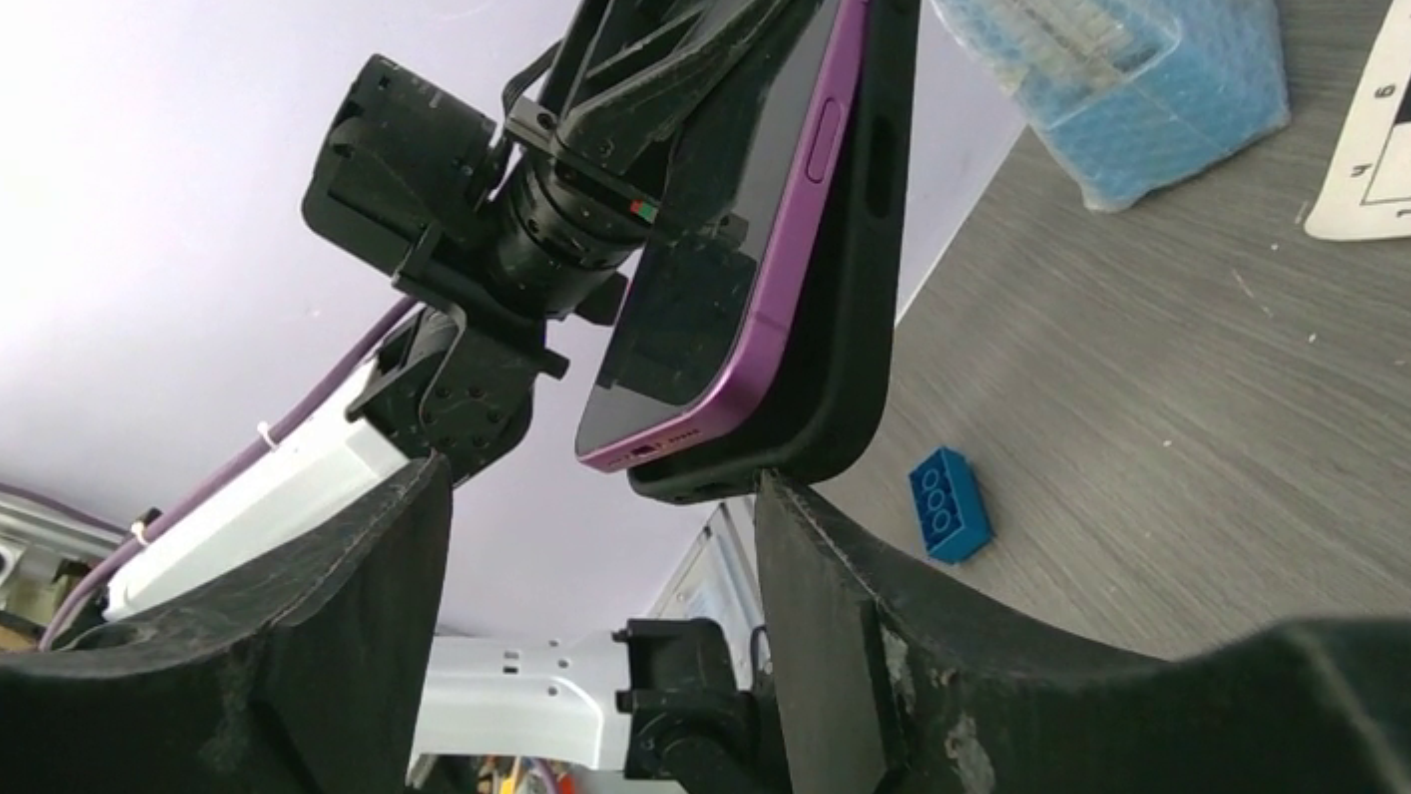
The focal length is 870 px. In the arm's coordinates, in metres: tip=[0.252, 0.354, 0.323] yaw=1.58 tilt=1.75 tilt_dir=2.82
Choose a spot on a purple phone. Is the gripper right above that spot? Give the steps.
Purple phone: pixel (703, 304)
Spot straight below the gripper: right of the picture
Error right in the picture ≈ 0.030 m (measured in the arm's xy plane; from this camera angle, the point appears left of the landing spot)
Error up in the picture ≈ 0.022 m
Picture right, in the arm's axes = (cos(yaw), sin(yaw)) = (cos(1.58), sin(1.58)) = (-0.009, 1.000)
Picture up, in the arm's axes = (-sin(yaw), cos(yaw)) = (-1.000, -0.009)
Move = error right × picture right + error up × picture up = 0.030 × (-0.009, 1.000) + 0.022 × (-1.000, -0.009) = (-0.022, 0.030) m
Target = tip + move = (0.252, 0.354) + (-0.022, 0.030) = (0.230, 0.384) m
Distance to move = √((-0.022)² + 0.030²) = 0.037 m
Lined up (within 0.02 m)? 0.037 ≥ 0.02, so no
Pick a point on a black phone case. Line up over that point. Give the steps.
Black phone case: pixel (875, 244)
Spot straight below the gripper: right of the picture
Error right in the picture ≈ 0.057 m (measured in the arm's xy plane; from this camera angle, the point appears left of the landing spot)
Error up in the picture ≈ 0.010 m
Picture right, in the arm's axes = (cos(yaw), sin(yaw)) = (cos(1.58), sin(1.58)) = (-0.009, 1.000)
Picture up, in the arm's axes = (-sin(yaw), cos(yaw)) = (-1.000, -0.009)
Move = error right × picture right + error up × picture up = 0.057 × (-0.009, 1.000) + 0.010 × (-1.000, -0.009) = (-0.011, 0.057) m
Target = tip + move = (0.252, 0.354) + (-0.011, 0.057) = (0.241, 0.411) m
Distance to move = √((-0.011)² + 0.057²) = 0.058 m
Lined up to begin with (within 0.02 m)? 0.058 ≥ 0.02, so no
